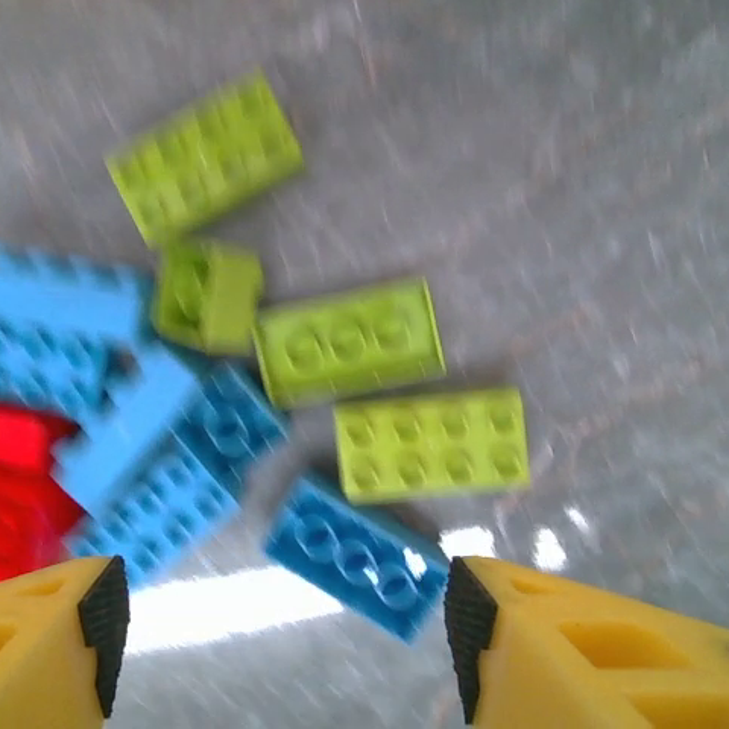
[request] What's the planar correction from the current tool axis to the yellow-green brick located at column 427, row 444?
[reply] 4.9 cm right, 4.4 cm down
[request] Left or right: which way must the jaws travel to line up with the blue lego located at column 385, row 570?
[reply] Right
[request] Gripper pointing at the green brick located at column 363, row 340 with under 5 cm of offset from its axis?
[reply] Yes
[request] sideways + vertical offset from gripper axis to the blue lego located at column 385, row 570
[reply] 3.5 cm right, 8.7 cm down
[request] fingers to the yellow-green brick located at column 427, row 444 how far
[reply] 12.3 cm
